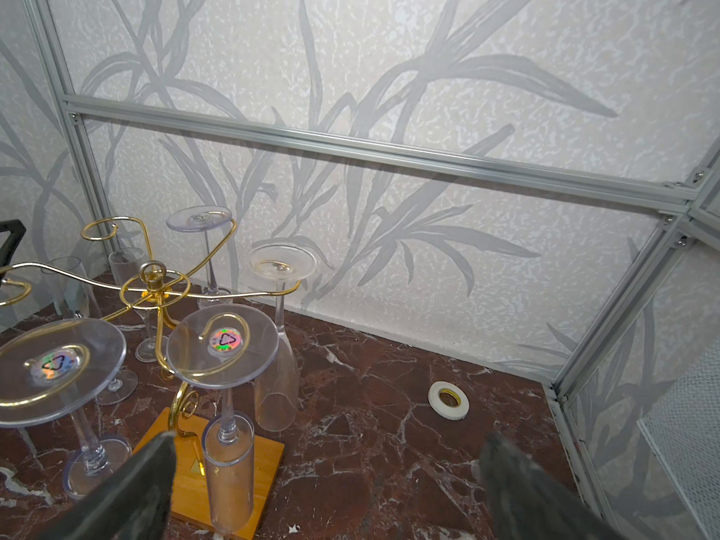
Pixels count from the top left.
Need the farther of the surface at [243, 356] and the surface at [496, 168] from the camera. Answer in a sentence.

Comparing the surface at [243, 356] with the surface at [496, 168], the object at greater depth is the surface at [496, 168].

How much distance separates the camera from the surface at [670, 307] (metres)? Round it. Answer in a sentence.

Relative to the camera, the surface at [670, 307] sits at a depth of 0.54 m.

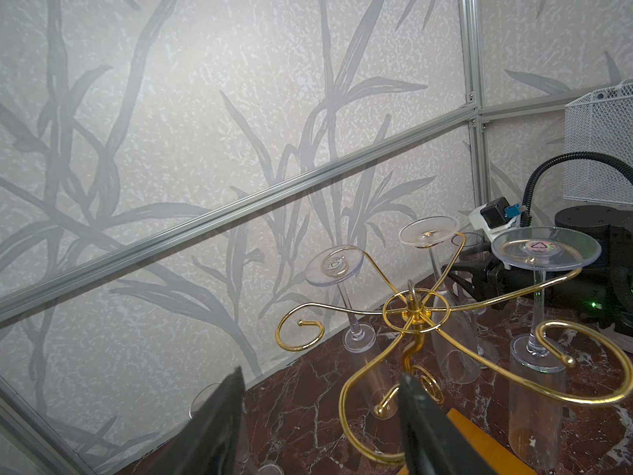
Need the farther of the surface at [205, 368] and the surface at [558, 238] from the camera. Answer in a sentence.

Comparing the surface at [205, 368] with the surface at [558, 238], the object at greater depth is the surface at [205, 368].

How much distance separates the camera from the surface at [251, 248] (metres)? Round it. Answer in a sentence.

Relative to the camera, the surface at [251, 248] sits at a depth of 0.62 m.

